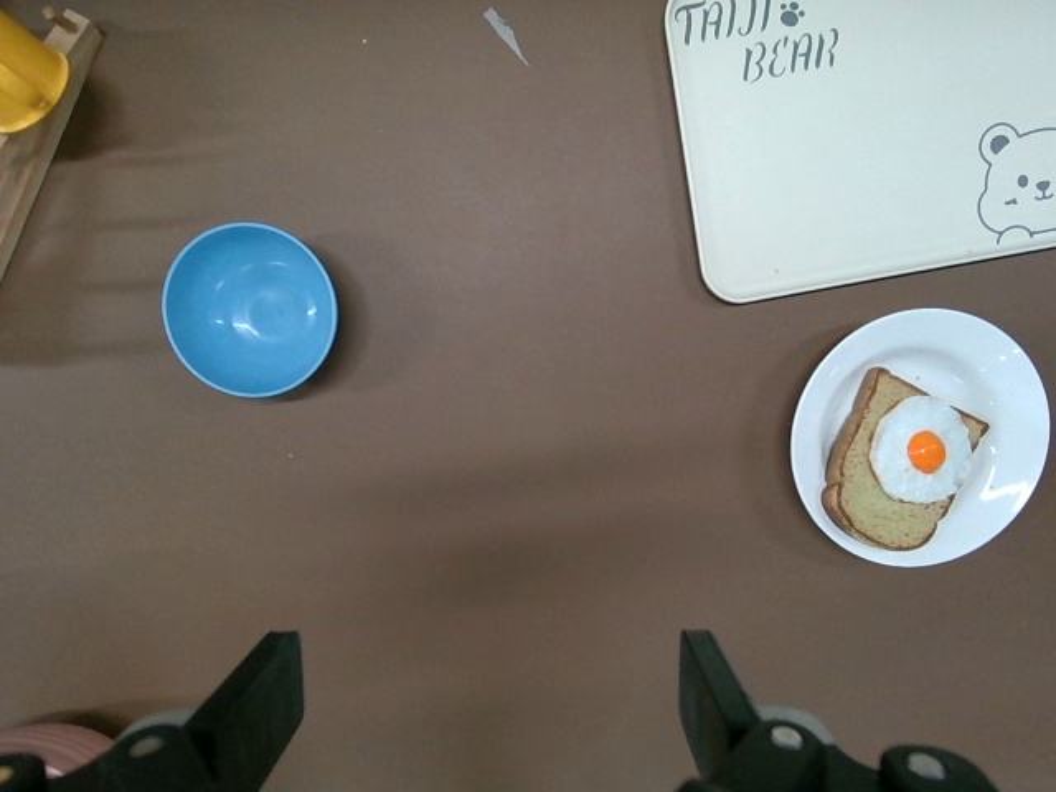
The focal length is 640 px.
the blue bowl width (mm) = 132
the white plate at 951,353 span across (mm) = 221
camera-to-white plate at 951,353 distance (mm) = 541
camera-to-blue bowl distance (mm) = 534
